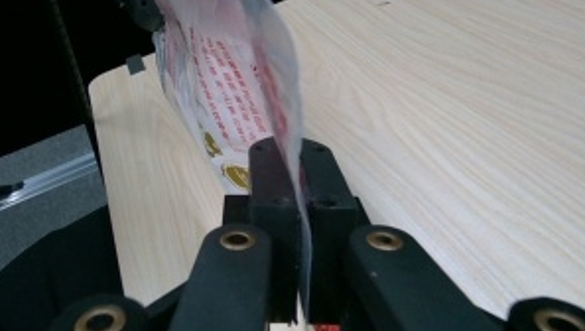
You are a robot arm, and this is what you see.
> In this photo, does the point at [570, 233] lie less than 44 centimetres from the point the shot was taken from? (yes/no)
Yes.
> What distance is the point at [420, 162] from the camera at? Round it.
35 centimetres.
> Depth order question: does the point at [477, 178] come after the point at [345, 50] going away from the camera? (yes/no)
No.
